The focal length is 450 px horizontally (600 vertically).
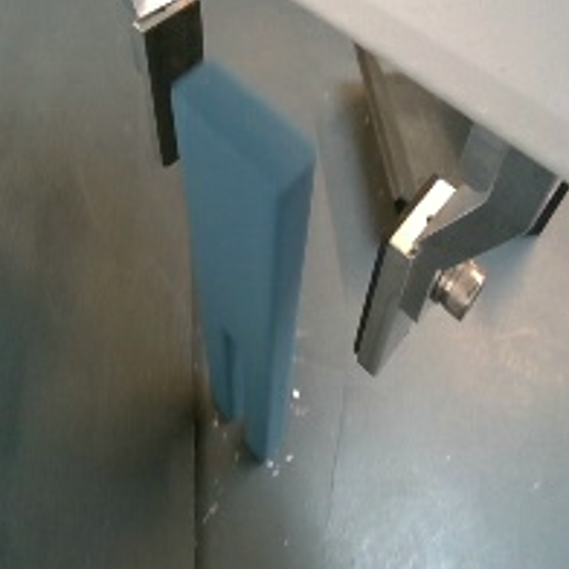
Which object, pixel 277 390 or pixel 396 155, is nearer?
pixel 277 390

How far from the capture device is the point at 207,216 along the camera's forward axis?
13.7cm

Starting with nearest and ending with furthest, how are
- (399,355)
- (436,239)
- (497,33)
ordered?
(497,33) < (436,239) < (399,355)

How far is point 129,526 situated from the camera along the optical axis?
0.178m

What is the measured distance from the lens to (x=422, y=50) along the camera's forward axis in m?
0.075

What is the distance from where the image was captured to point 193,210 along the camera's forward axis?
14.2 centimetres

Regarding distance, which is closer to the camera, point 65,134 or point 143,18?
point 143,18

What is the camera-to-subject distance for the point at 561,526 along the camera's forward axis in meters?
0.226

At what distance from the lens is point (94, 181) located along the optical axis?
0.755ft

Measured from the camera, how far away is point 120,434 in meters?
0.191

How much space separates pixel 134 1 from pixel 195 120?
0.100 ft

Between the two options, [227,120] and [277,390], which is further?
[277,390]

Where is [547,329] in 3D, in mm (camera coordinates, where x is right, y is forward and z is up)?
(153, 275, -20)

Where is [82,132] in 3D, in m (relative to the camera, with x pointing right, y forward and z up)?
(-0.108, 0.237, 0.061)

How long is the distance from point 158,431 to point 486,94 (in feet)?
0.580

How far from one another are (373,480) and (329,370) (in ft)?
0.164

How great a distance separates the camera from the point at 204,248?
15.0 cm

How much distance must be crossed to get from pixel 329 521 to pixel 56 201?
0.175 metres

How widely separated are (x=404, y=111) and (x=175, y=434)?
24.0 centimetres

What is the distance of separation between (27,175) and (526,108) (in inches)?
7.97

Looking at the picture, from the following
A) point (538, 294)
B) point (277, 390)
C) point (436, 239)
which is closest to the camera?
point (436, 239)

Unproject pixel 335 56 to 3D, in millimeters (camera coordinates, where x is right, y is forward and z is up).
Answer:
(40, 373, 137)

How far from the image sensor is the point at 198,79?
0.121 metres
